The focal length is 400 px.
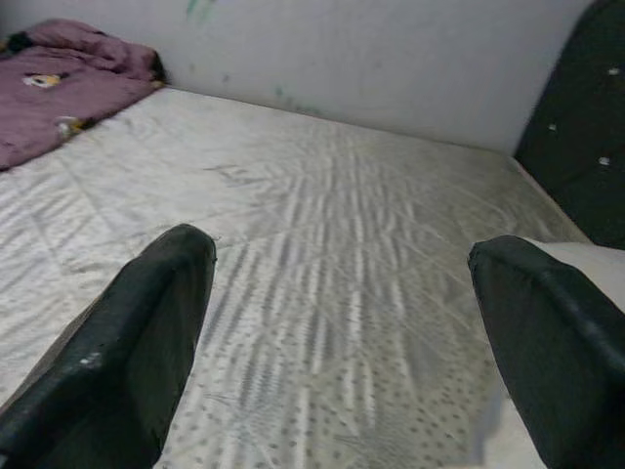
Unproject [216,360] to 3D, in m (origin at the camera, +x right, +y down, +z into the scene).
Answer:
(-0.117, 0.158, 0.483)

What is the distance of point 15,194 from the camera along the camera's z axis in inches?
27.57

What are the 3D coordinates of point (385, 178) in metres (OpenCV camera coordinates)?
(0.186, -0.133, 1.007)

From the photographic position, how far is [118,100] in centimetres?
109.0

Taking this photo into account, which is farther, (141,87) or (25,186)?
(141,87)

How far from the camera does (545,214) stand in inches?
39.03

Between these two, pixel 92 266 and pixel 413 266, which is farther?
pixel 413 266

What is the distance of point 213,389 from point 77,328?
42.8cm

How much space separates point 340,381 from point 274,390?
0.270 ft

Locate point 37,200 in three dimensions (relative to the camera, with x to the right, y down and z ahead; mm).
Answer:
(-481, -53, 694)

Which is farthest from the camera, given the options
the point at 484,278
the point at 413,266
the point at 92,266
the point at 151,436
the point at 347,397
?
the point at 413,266

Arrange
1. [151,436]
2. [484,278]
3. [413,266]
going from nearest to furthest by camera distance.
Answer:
[151,436] → [484,278] → [413,266]

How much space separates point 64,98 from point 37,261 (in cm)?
64.3

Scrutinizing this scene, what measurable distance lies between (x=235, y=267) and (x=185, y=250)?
557 millimetres

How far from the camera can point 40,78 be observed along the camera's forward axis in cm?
109.8

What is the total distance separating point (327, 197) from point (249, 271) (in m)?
0.311

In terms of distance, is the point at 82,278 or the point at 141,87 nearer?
the point at 82,278

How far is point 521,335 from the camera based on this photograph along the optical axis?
0.080 m

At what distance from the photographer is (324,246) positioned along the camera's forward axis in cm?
71.9

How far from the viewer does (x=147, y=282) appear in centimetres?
6.9

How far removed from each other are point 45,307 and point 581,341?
0.593 meters

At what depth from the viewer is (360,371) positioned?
1.661ft

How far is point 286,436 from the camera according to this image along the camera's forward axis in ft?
1.380
